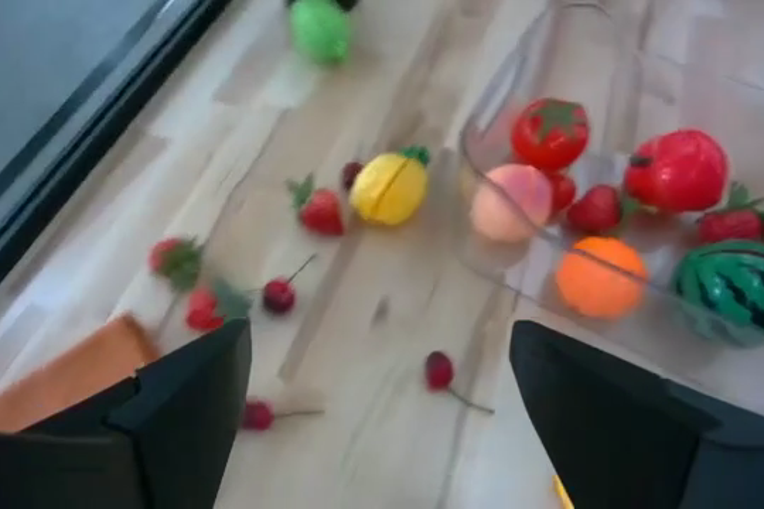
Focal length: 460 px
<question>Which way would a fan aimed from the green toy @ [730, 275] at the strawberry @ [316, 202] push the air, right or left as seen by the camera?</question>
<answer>Left.</answer>
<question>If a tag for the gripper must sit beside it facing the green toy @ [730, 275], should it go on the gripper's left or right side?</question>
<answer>Right.</answer>
